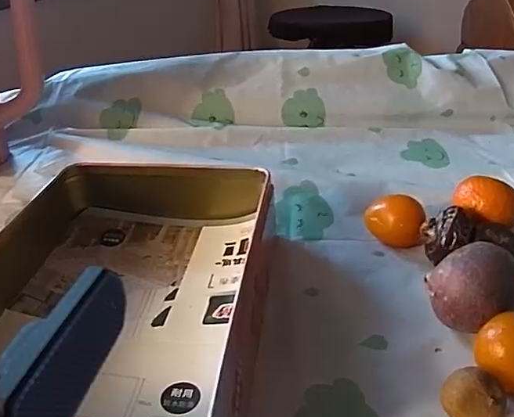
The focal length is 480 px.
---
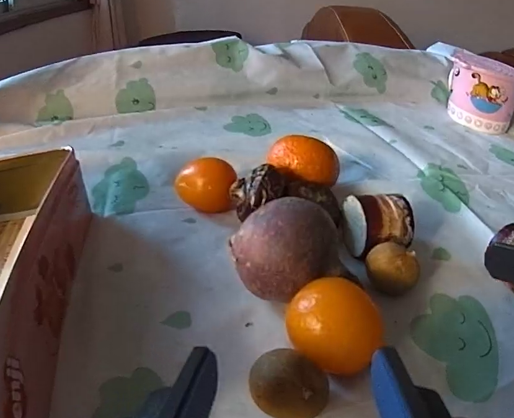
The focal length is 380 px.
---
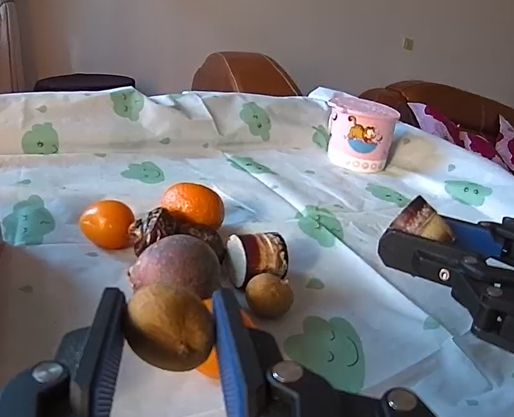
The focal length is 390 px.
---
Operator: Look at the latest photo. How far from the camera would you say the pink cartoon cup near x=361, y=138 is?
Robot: 0.490 m
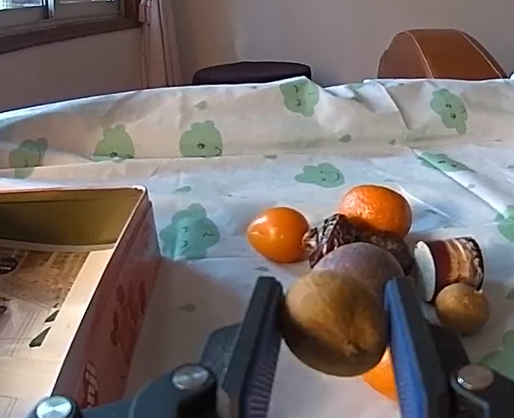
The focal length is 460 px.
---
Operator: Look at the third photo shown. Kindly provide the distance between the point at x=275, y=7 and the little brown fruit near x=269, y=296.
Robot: 2.602 m
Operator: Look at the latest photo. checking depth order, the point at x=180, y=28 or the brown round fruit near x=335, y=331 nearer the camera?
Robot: The brown round fruit near x=335, y=331
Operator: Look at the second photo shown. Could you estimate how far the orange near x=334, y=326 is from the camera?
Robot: 0.128 m
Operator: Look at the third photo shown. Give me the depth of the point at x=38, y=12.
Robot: 2.033 m
